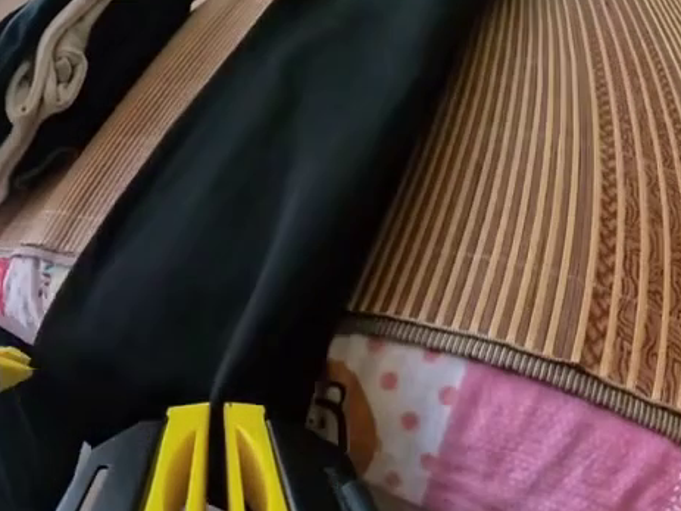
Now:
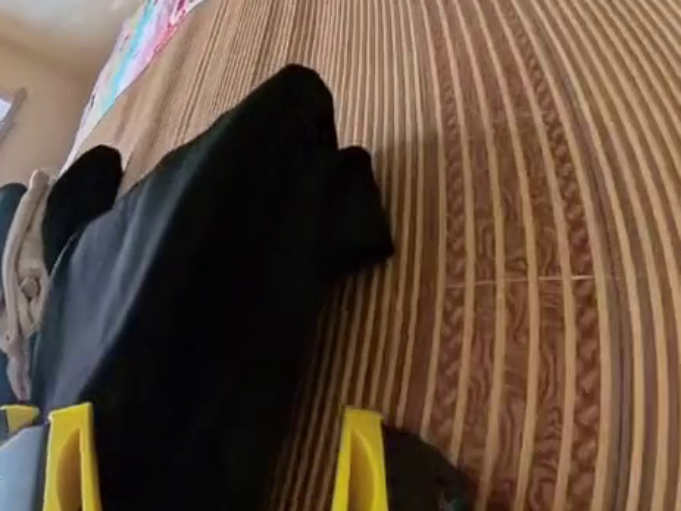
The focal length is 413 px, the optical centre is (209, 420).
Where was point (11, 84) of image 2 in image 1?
out of view
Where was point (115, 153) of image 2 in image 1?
out of view
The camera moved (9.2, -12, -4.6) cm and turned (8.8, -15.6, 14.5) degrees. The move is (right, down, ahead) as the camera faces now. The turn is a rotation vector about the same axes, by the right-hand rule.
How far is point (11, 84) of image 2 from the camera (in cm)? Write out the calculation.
Match in image 1: out of view, so can't triangulate
Depth: about 122.3 cm
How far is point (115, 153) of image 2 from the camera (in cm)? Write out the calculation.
Match in image 1: out of view, so can't triangulate
Depth: about 52.6 cm
